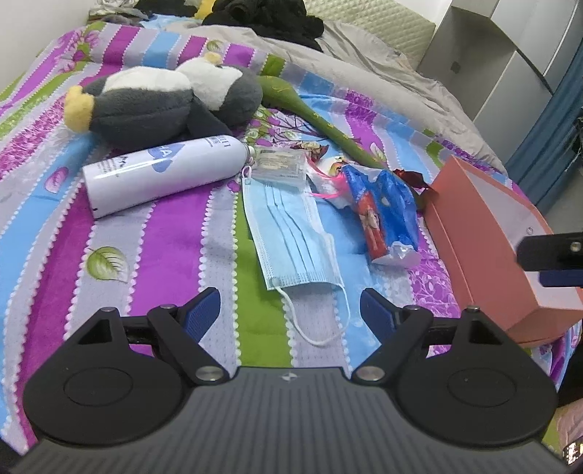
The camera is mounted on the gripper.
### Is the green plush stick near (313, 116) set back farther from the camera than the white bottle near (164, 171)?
yes

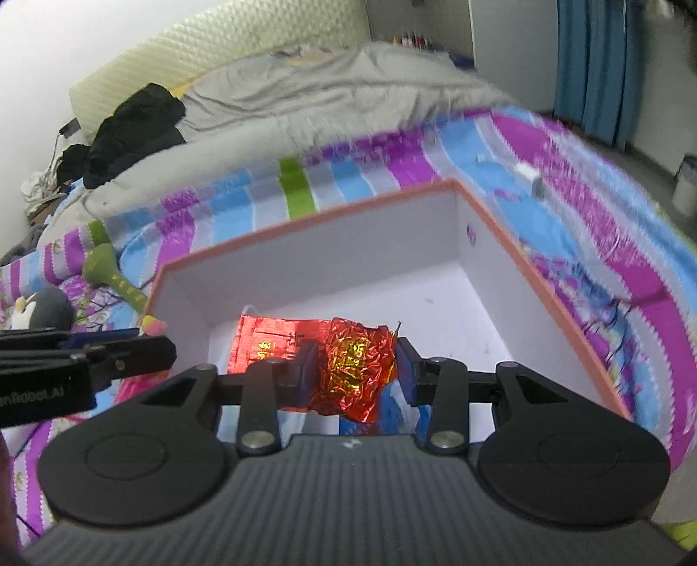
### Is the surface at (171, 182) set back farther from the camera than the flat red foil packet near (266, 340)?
yes

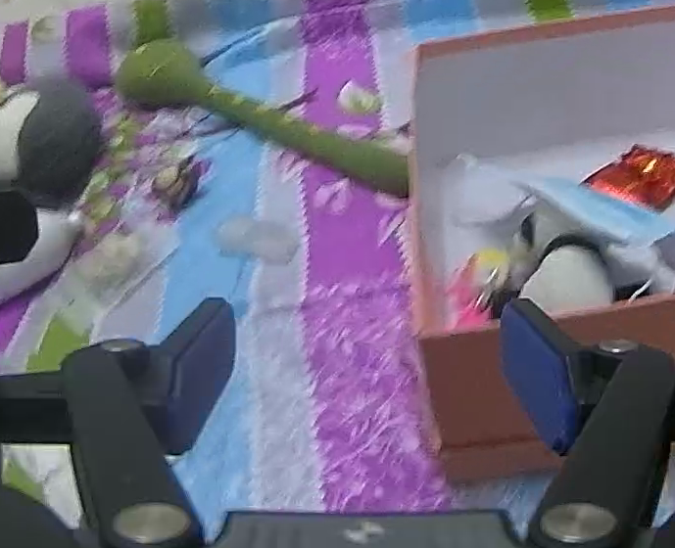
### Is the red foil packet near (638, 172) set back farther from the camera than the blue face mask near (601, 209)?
yes

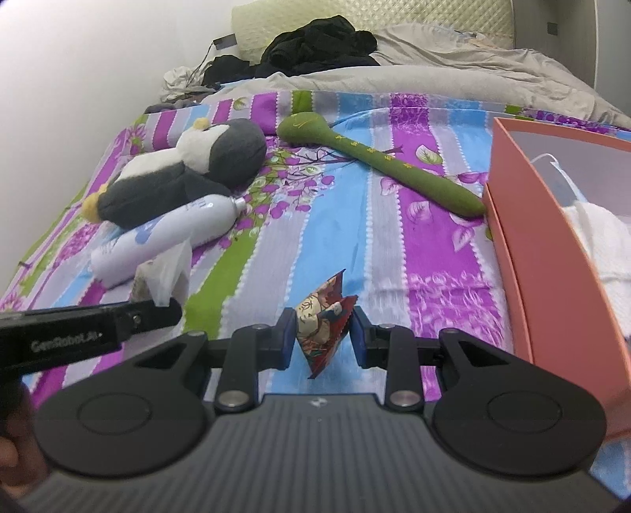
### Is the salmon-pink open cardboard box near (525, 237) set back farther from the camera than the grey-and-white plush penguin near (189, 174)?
no

